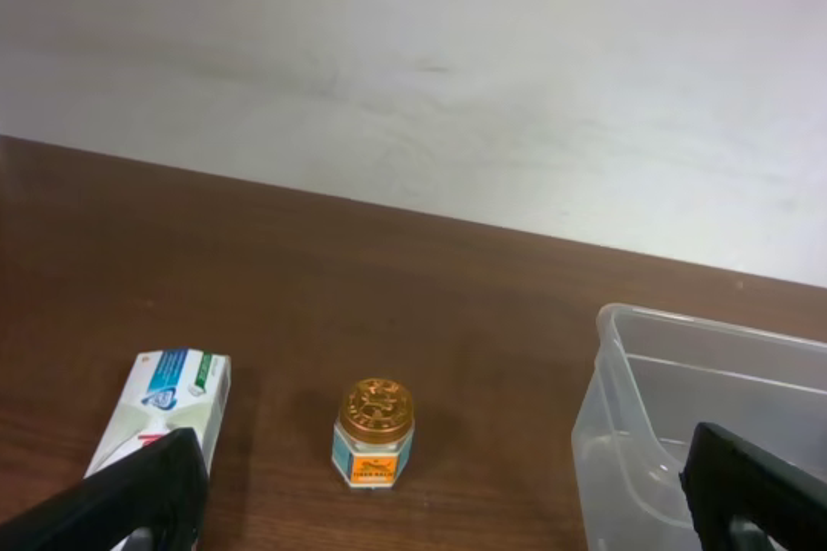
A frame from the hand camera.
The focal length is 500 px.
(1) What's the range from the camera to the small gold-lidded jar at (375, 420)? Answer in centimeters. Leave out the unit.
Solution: 25.5
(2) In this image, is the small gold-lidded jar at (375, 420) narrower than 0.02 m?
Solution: no
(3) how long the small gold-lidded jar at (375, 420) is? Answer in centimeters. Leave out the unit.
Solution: 5.9
